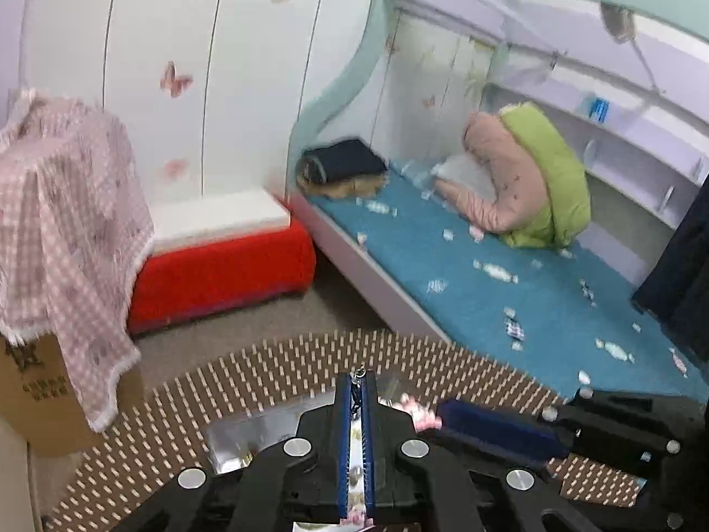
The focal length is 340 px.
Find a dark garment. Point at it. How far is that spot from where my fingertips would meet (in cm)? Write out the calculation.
Where the fingertips would meet: pixel (357, 385), depth: about 13.1 cm
Dark garment: pixel (342, 160), depth: about 128.0 cm
Ahead = object depth - fingertip depth = 128.0 - 13.1 = 114.9 cm
Right of the fingertips: about -6.1 cm
Down from the fingertips: about -57.8 cm
Distance = sqrt(ahead^2 + right^2 + down^2) = sqrt(114.9^2 + (-6.1)^2 + (-57.8)^2) = 128.8 cm
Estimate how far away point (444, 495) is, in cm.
6.2
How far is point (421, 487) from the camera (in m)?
0.07
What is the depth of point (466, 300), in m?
0.94
